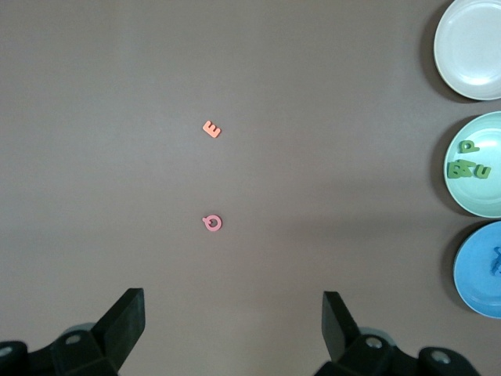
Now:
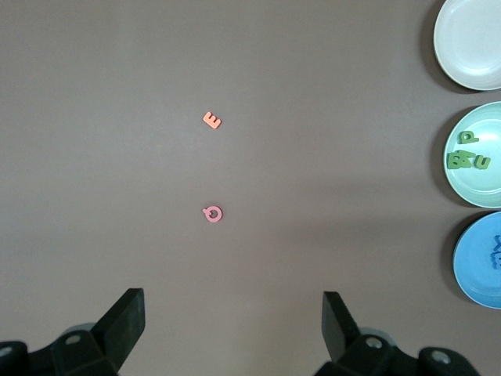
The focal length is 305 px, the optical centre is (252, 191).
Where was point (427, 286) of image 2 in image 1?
[427, 295]
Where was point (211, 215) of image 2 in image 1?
[211, 224]
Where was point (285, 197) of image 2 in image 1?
[285, 206]
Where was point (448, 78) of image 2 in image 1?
[449, 88]
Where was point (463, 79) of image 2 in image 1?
[463, 88]
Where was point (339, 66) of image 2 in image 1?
[339, 76]
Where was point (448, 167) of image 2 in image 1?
[449, 176]
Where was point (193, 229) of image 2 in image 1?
[193, 237]
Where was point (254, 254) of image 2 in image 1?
[254, 263]
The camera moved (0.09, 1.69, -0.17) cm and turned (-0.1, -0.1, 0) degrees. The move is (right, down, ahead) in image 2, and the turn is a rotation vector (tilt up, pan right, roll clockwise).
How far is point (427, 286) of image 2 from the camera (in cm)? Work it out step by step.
Same point in image 1: (427, 295)
Lens distortion: small
With the camera's turn undone = (427, 295) rotated by (0.1, 0.1, 0) degrees = (428, 295)
Parallax in y = 295 - 286 = 9 px, too small to triangulate
Depth by eye: about 61.9 cm
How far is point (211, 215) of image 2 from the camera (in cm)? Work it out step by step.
Same point in image 1: (211, 224)
Lens distortion: small
With the camera's turn undone = (211, 224) rotated by (0.1, 0.1, 0) degrees = (212, 223)
Parallax in y = 223 - 215 = 8 px, too small to triangulate
Depth by eye: about 60.9 cm
